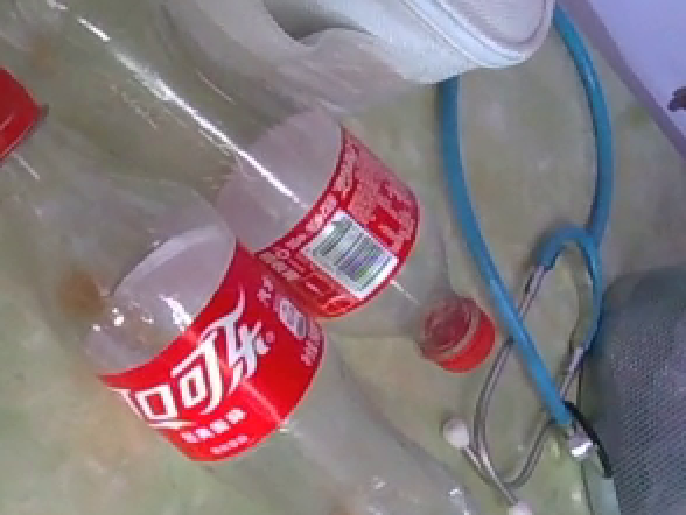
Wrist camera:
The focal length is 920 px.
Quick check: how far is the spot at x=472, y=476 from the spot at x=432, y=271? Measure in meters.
0.139
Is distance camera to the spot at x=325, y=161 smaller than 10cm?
no
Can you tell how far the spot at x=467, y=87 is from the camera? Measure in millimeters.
497
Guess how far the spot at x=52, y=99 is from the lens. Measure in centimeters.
26.4
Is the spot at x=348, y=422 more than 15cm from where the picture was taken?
yes
